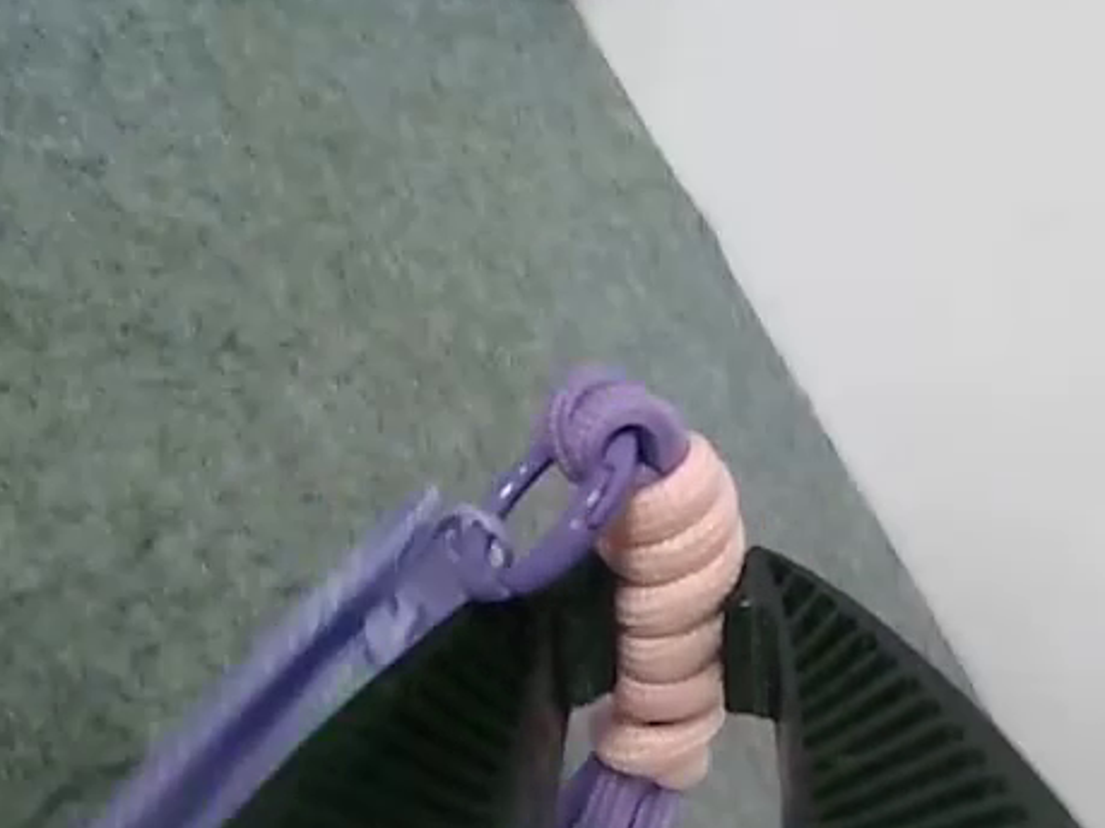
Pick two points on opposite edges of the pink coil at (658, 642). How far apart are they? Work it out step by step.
Physical span ≈ 4.0 cm
Opposite edges: (640, 775), (687, 442)
Apparent span = √((687 − 640)² + (775 − 442)²) = 336 px
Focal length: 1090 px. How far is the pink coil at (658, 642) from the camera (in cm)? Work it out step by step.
Depth = focal length × physical span / apparent span = 1090 × 4.0 / 336 = 13.0 cm
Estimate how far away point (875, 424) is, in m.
0.526
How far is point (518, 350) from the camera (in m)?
0.447
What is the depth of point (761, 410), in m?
0.524
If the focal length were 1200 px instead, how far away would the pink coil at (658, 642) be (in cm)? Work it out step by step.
Depth = focal length × physical span / apparent span = 1200 × 4.0 / 336 = 14.3 cm
